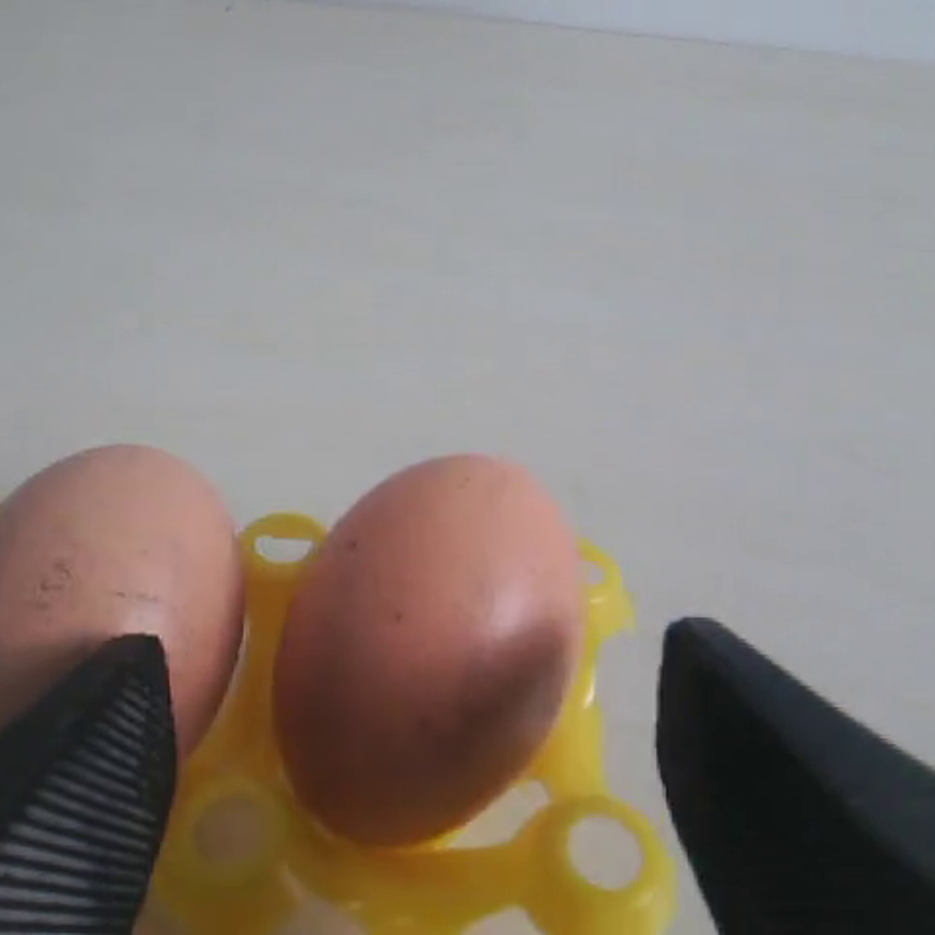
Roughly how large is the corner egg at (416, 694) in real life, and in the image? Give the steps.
Physical span: about 5.4 cm
Endpoints: (369, 843), (491, 459)
Span in pixels = sqrt((491 - 369)^2 + (843 - 459)^2) = 403 px
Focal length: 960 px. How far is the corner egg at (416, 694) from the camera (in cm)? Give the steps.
Depth = focal length * physical span / span in pixels = 960 * 5.4 / 403 = 12.9 cm
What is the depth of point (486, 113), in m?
0.335
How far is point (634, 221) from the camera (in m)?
0.294
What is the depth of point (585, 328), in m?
0.262
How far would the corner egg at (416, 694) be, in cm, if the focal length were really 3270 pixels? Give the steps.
Depth = focal length * physical span / span in pixels = 3270 * 5.4 / 403 = 43.8 cm
